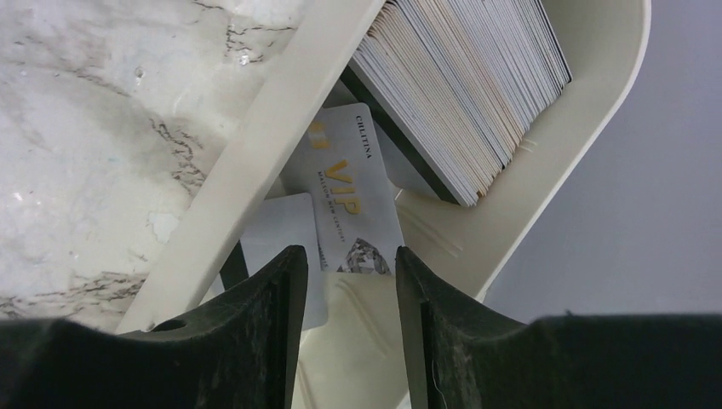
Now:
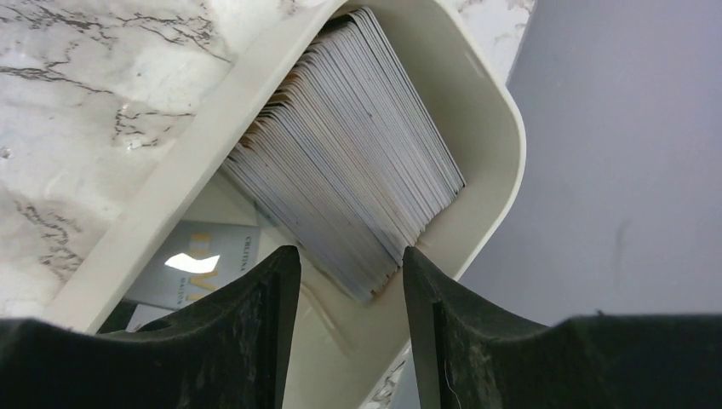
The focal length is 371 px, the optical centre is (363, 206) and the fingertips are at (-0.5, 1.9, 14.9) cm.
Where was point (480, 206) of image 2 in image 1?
[587, 104]
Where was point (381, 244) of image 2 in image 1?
[488, 142]
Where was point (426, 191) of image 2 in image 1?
[533, 85]
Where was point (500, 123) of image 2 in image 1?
[619, 6]
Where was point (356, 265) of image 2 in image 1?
[465, 163]
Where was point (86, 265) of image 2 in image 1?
[207, 185]
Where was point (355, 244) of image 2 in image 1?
[464, 140]
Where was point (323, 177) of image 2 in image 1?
[437, 68]
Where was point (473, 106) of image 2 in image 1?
out of view
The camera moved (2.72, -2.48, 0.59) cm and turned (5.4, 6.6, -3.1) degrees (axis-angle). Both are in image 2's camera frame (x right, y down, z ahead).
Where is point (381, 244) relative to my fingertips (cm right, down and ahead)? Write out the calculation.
Match in image 1: (488, 142)
Lens distortion: small
With the camera's turn undone = (488, 142) rotated by (-5.4, -6.6, 3.1) degrees = (443, 184)
Shift in x = 443 - 381 = 62 px
Pixels from centre = 443 - 363 = 80 px
Depth = (focal length × move right - pixels from centre × move ahead) / shift = (371 × 2.72 - 80 × 0.59) / 62 = (1009.12 - 47.2) / 62 = 961.92 / 62 = 15.5 cm
Right of the camera = (x - centre x) × depth / focal length = (381 - 363) × 15.5 / 371 = 0.8 cm
Down from the camera = (y - centre y) × depth / focal length = (244 - 206) × 15.5 / 371 = 1.6 cm
From the fingertips = (right, down, depth) - fingertips = (0.8, 1.6, 15.5) - (-0.5, 1.9, 14.9) = (1.3, -0.3, 0.6) cm
Between the fingers? maybe
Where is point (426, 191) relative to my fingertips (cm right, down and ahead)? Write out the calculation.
Match in image 1: (533, 85)
Lens distortion: small
With the camera's turn undone = (533, 85) rotated by (-5.4, -6.6, 3.1) degrees = (485, 135)
Shift in x = 485 - 426 = 59 px
Pixels from centre = 485 - 363 = 122 px
Depth = (focal length × move right - pixels from centre × move ahead) / shift = (371 × 2.72 - 122 × 0.59) / 59 = (1009.12 - 71.98) / 59 = 937.14 / 59 = 15.9 cm
Right of the camera = (x - centre x) × depth / focal length = (426 - 363) × 15.9 / 371 = 2.7 cm
Down from the camera = (y - centre y) × depth / focal length = (191 - 206) × 15.9 / 371 = -0.6 cm
From the fingertips = (right, down, depth) - fingertips = (2.7, -0.6, 15.9) - (-0.5, 1.9, 14.9) = (3.2, -2.5, 1.0) cm
Between the fingers? no
